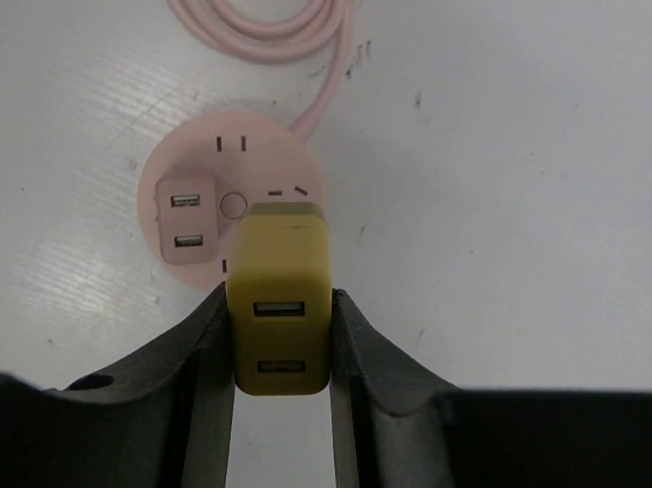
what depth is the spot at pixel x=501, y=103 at 314 millimetres
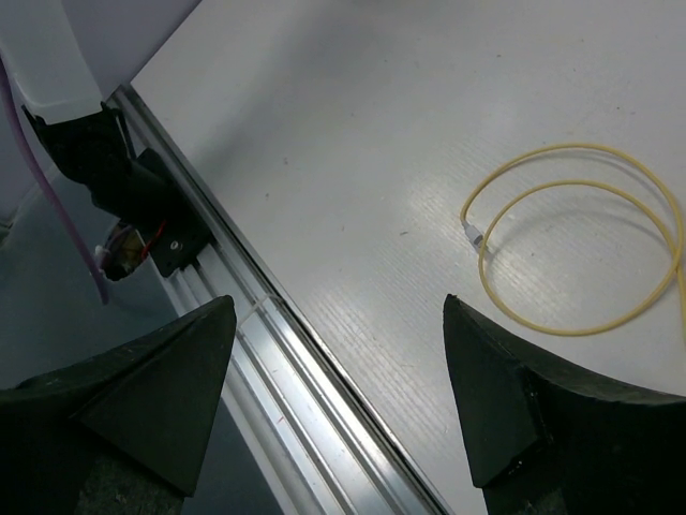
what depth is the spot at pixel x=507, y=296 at 292 millimetres
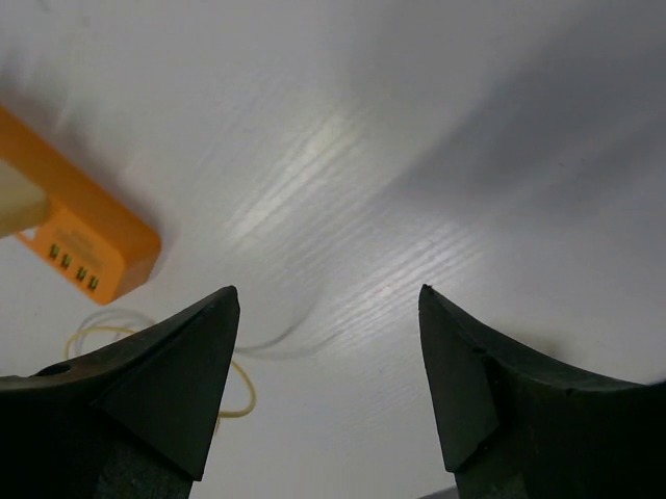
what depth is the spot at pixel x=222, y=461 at 323 millimetres
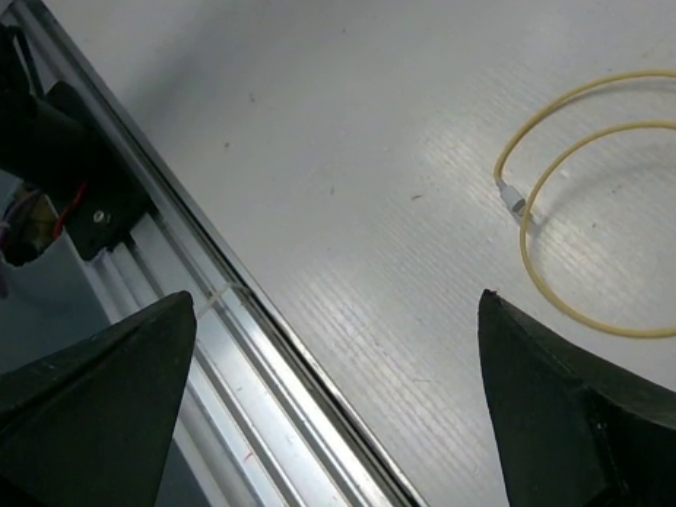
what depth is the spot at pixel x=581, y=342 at 273 millimetres
